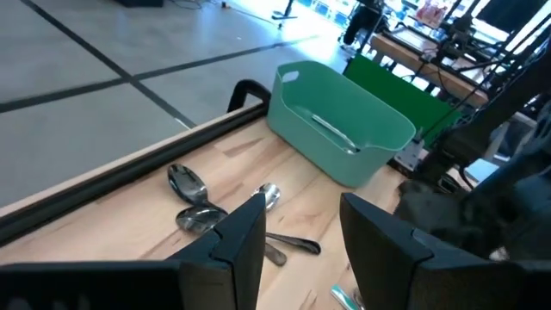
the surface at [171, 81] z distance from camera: 211 centimeters
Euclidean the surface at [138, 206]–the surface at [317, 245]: 25 centimeters
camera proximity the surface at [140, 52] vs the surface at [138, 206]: The surface at [138, 206]
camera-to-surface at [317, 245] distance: 40 centimeters
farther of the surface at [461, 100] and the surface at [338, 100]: The surface at [461, 100]
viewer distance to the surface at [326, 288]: 36 centimeters
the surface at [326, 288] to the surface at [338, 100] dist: 42 centimeters
